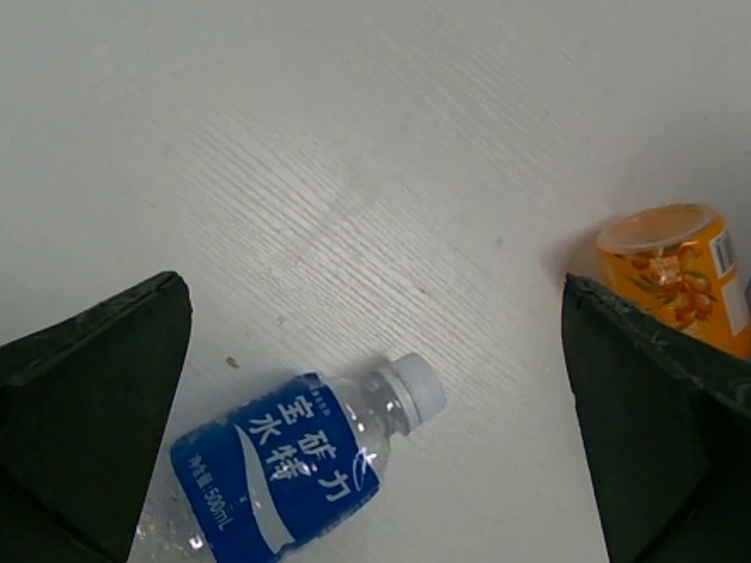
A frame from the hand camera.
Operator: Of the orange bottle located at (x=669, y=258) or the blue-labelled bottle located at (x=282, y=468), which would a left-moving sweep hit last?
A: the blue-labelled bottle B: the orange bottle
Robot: A: the blue-labelled bottle
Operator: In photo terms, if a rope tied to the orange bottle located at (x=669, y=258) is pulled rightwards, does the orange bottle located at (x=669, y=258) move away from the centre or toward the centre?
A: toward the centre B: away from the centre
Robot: B: away from the centre
